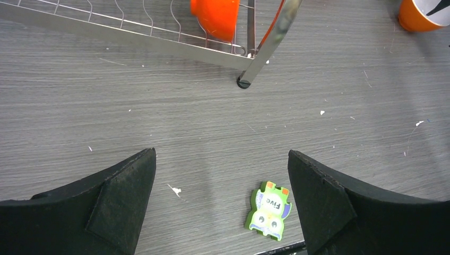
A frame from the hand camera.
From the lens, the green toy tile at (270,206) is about 30.9 cm away.
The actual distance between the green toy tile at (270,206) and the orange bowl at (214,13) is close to 26.0 cm.
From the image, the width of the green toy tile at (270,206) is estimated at 5.2 cm.
